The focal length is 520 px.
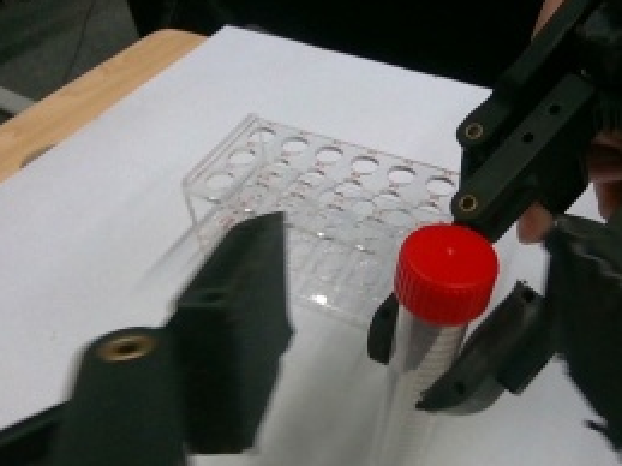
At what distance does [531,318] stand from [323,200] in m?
0.19

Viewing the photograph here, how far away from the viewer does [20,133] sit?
1.685 feet

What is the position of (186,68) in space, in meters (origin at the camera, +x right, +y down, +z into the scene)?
(-0.125, -0.167, 0.546)

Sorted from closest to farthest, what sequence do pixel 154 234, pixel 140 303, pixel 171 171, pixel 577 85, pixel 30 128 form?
pixel 577 85, pixel 140 303, pixel 154 234, pixel 171 171, pixel 30 128

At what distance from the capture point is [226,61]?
55.2cm

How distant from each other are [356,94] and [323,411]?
1.020 feet

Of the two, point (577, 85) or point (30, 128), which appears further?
point (30, 128)

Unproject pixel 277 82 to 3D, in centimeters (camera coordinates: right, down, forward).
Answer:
(-3.1, -14.6, 51.6)

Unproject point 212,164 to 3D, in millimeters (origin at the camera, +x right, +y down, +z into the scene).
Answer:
(-55, -39, 306)

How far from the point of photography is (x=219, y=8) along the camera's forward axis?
1320 millimetres

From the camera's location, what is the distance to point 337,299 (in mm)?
328

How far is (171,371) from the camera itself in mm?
69

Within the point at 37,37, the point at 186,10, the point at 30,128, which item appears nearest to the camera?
the point at 30,128

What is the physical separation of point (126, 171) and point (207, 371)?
38.7 cm

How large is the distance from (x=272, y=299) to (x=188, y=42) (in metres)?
0.59

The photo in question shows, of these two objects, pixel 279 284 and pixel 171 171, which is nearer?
pixel 279 284

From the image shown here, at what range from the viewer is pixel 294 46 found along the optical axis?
0.56 metres

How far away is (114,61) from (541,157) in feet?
1.85

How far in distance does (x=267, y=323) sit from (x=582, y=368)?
0.173 ft

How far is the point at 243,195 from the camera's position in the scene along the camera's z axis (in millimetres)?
305

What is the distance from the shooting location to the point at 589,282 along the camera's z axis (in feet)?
0.26

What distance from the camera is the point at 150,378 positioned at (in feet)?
0.22
